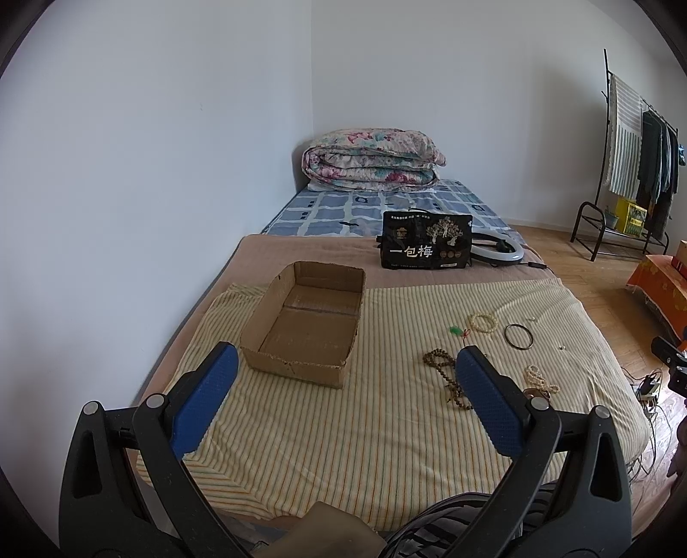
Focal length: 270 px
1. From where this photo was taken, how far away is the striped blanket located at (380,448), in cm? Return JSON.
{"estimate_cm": 29}
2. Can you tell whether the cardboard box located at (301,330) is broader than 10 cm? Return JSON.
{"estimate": true}
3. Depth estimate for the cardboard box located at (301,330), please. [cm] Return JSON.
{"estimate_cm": 48}
